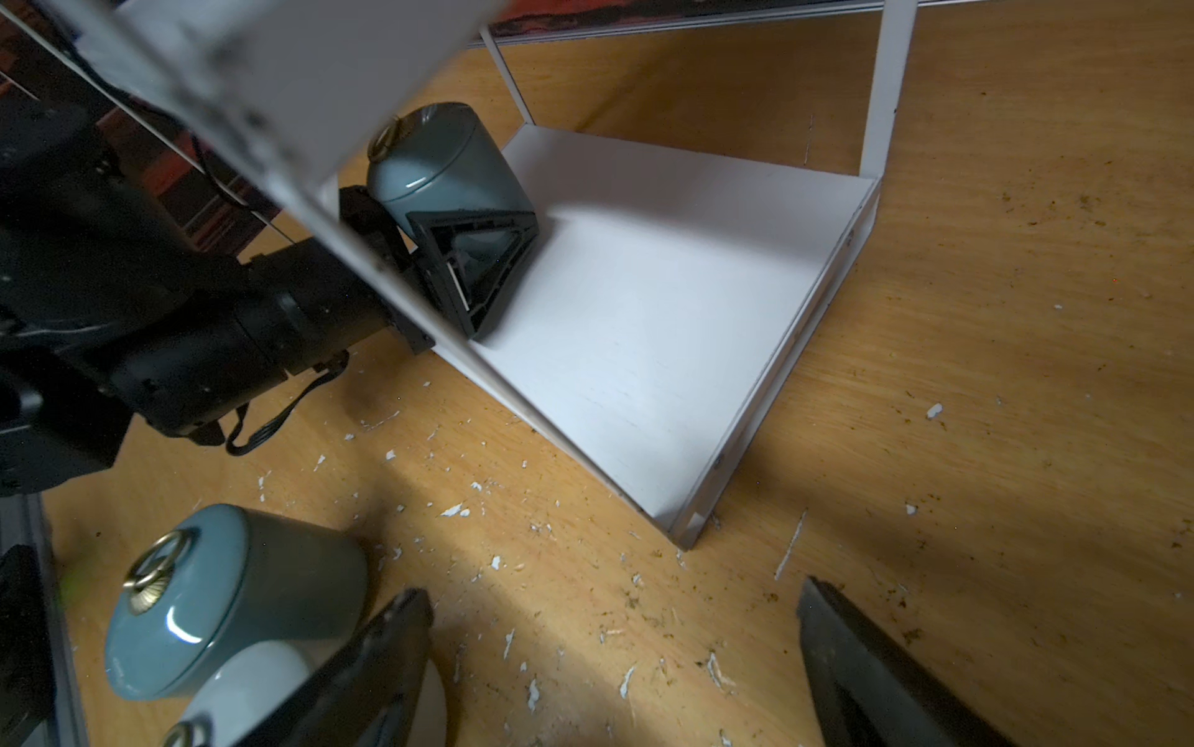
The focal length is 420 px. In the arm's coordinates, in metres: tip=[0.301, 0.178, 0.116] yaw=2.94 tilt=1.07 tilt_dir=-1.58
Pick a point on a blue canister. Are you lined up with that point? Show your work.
Blue canister: pixel (250, 577)
Spot straight below the gripper: (688, 635)
Gap right in the image ~ -0.188 m
Gap up in the image ~ 0.019 m
Image right, in the arm's axes = (cos(yaw), sin(yaw)) = (cos(2.94), sin(2.94)) = (-0.980, 0.200)
Image up, in the arm's axes = (-sin(yaw), cos(yaw)) = (-0.200, -0.980)
Move = gap right * image right + gap up * image up = -0.188 * (-0.980, 0.200) + 0.019 * (-0.200, -0.980) = (0.180, -0.056) m
Goal = tip + move = (0.301, 0.178) + (0.180, -0.056) = (0.481, 0.122) m
Length of the move = sqrt(0.180**2 + (-0.056)**2) = 0.189 m
Lined up (within 0.02 m)? 0.189 >= 0.02, so no
